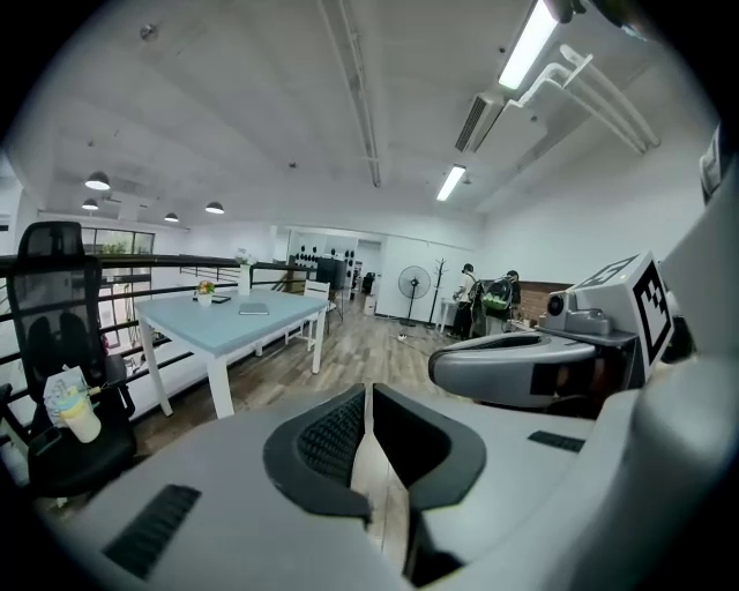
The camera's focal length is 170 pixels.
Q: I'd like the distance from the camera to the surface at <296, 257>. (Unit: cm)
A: roughly 598.2cm
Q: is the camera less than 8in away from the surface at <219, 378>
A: no
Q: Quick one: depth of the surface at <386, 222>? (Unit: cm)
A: roughly 414.1cm
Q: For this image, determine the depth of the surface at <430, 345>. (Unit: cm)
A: roughly 290.4cm
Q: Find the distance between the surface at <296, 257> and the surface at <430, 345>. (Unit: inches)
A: roughly 209.8in
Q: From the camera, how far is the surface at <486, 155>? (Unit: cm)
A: roughly 208.4cm
